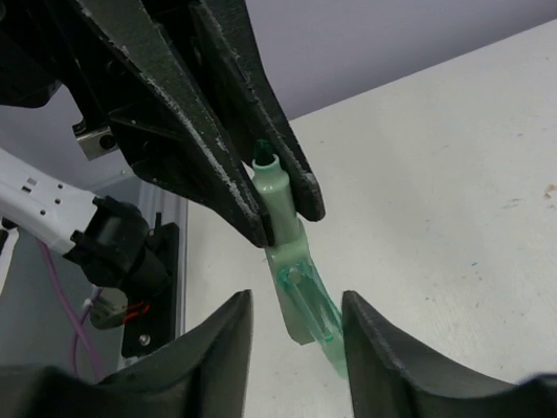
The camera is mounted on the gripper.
Of the two, the point at (322, 57) and the point at (45, 222), the farther is the point at (322, 57).
The camera's distance to the point at (202, 189) comes out to 0.131 m.
By my estimate, the point at (430, 336) is 0.399 m from the camera.
Relative to the camera, the point at (268, 401) sits at a depth of 0.419 m.
Seen from the camera, the point at (87, 151) lies at a depth of 0.166 m.
